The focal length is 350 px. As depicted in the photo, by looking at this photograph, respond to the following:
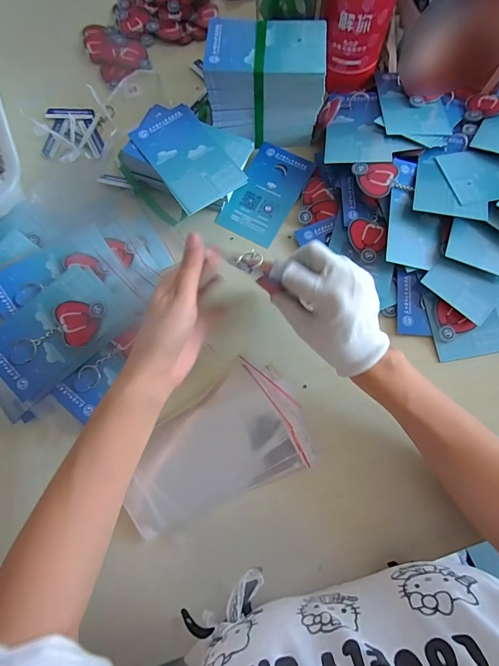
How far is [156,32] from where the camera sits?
550 millimetres

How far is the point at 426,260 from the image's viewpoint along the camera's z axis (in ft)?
1.326

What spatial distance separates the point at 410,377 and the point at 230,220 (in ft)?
0.943

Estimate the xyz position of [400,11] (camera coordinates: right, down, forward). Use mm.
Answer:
(199, -425, 462)

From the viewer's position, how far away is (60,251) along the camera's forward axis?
0.402 metres

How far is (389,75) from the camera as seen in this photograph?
492mm

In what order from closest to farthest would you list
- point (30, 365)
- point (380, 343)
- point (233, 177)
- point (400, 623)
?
1. point (400, 623)
2. point (380, 343)
3. point (30, 365)
4. point (233, 177)

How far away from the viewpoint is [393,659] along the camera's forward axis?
0.675 ft

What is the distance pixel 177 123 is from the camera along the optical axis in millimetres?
423

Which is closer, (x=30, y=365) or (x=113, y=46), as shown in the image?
(x=30, y=365)

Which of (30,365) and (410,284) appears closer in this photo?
(30,365)

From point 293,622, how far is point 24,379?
328mm

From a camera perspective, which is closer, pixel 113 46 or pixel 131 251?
pixel 131 251

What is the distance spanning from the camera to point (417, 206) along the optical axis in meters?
0.404

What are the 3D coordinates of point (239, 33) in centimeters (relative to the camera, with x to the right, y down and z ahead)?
(-1.2, -34.4, 40.2)

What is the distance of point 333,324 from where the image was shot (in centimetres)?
28.9

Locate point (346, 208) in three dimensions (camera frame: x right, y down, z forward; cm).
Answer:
(12.0, -15.3, 43.2)

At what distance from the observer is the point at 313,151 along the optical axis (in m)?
0.479

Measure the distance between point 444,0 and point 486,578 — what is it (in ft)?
2.035

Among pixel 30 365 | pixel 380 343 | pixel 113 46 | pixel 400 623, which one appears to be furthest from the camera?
pixel 113 46

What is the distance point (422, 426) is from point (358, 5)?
47.9 cm

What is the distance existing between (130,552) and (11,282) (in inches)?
12.19

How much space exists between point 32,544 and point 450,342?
433 millimetres
